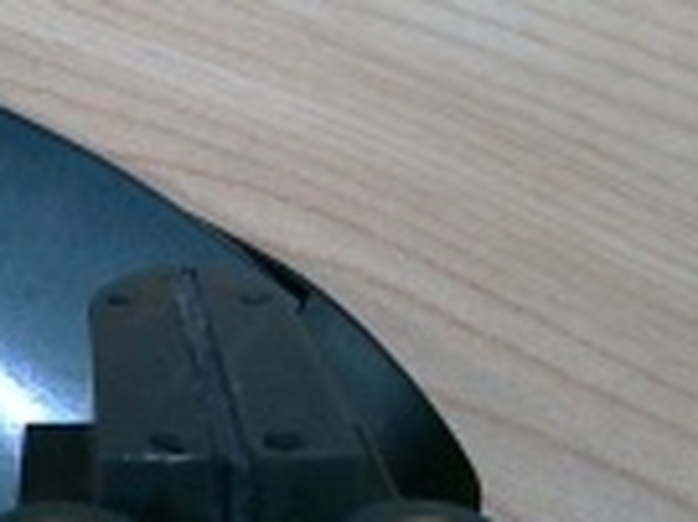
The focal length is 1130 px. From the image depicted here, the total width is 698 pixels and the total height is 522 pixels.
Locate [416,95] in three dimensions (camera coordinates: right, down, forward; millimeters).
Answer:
(8, -22, 157)

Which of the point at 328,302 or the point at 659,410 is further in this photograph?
the point at 659,410

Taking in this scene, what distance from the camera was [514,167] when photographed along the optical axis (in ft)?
0.492

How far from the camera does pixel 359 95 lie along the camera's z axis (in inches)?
6.17

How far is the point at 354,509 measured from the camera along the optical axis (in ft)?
0.236

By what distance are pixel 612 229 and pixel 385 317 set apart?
30 millimetres

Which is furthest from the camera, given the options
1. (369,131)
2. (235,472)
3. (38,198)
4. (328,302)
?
(369,131)

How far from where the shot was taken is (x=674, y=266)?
0.468ft

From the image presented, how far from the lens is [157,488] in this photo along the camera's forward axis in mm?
70

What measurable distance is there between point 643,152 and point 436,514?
3.58 inches

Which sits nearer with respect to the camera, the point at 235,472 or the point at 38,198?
the point at 235,472

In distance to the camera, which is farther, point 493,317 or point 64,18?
point 64,18

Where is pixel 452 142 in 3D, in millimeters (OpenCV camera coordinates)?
(12, -15, 152)

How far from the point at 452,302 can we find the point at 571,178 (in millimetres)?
24

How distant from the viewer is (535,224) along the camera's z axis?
0.146 metres

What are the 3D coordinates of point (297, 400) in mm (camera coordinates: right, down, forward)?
(-4, 9, 77)

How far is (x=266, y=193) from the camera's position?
0.147 m

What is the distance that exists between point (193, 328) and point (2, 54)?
0.298ft

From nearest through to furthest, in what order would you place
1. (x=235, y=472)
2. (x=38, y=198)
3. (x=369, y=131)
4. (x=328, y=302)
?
(x=235, y=472) < (x=328, y=302) < (x=38, y=198) < (x=369, y=131)

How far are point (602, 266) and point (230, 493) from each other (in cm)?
8.2

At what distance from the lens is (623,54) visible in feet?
0.527

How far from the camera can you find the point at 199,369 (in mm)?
81
